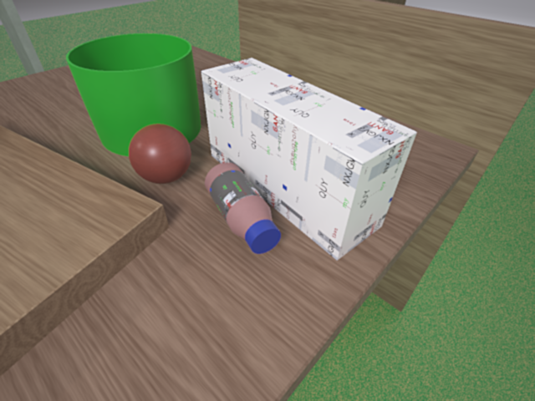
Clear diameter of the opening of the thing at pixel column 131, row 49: 14.0 centimeters
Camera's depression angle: 42°
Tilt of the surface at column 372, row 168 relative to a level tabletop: 90°
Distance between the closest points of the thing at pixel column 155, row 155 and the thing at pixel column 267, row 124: 3.3 centimeters
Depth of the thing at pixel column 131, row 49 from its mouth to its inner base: 10.4 centimeters
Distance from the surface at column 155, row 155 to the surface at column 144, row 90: 8.6 centimeters
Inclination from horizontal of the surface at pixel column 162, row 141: 36°
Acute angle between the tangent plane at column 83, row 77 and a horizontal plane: 90°
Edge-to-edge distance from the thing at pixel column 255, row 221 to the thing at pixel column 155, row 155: 3.3 centimeters
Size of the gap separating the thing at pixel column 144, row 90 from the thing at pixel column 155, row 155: 1.7 centimeters
